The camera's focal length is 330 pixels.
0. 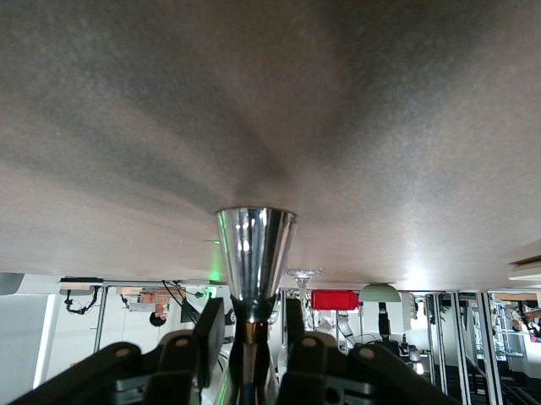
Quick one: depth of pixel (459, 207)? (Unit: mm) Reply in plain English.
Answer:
From the lens, pixel (459, 207) is about 134 mm away.
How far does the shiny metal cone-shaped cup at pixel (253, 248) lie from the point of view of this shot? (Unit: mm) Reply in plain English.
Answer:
In camera coordinates, the shiny metal cone-shaped cup at pixel (253, 248) has a depth of 140 mm.
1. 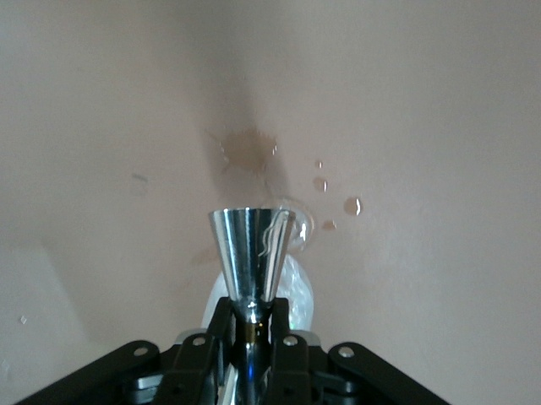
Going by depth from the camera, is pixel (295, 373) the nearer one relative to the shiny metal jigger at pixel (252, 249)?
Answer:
yes
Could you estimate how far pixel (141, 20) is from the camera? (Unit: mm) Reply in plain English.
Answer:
The distance from the camera to pixel (141, 20) is 321 mm.
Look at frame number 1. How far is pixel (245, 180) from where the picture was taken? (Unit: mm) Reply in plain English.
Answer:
The photo places pixel (245, 180) at a depth of 364 mm.
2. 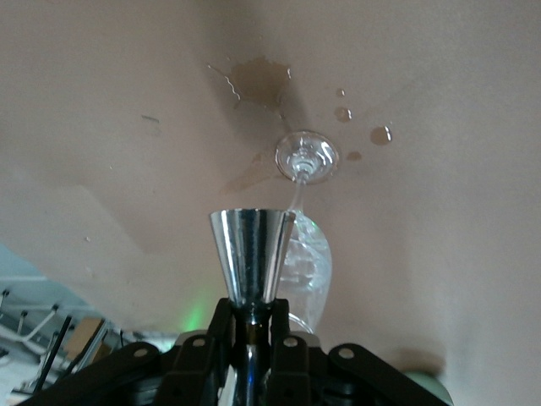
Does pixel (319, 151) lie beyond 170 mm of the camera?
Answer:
yes
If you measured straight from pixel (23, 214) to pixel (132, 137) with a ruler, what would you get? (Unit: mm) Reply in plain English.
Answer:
The vector from pixel (23, 214) to pixel (132, 137) has a length of 328 mm.
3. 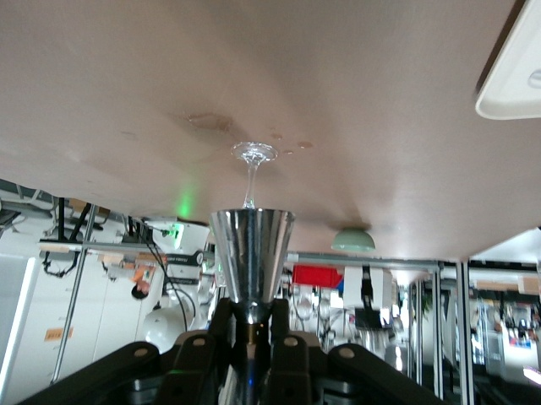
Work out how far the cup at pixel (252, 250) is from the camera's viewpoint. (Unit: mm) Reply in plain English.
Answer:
Measured from the camera, the cup at pixel (252, 250) is 137 mm away.
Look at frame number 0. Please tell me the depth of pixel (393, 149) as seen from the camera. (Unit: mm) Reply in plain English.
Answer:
In camera coordinates, pixel (393, 149) has a depth of 81 mm.
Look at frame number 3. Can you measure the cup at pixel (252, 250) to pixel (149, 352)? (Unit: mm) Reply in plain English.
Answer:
The estimated distance from pixel (149, 352) to the cup at pixel (252, 250) is 53 mm.
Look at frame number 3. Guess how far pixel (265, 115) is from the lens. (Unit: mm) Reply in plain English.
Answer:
The camera depth at pixel (265, 115) is 379 mm.
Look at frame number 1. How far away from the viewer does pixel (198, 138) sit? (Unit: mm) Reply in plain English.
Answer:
The camera sees pixel (198, 138) at a depth of 355 mm.
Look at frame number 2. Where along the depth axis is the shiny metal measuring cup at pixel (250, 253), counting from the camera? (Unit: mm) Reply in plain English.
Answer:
By my estimate, the shiny metal measuring cup at pixel (250, 253) is 136 mm from the camera.
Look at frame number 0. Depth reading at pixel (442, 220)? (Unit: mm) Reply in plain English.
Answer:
Pixel (442, 220) lies at roughly 157 mm from the camera.
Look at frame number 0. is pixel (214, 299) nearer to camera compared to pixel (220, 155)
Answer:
no
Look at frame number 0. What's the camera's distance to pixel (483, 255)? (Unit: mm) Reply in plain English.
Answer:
Looking through the camera, pixel (483, 255) is about 292 mm away.
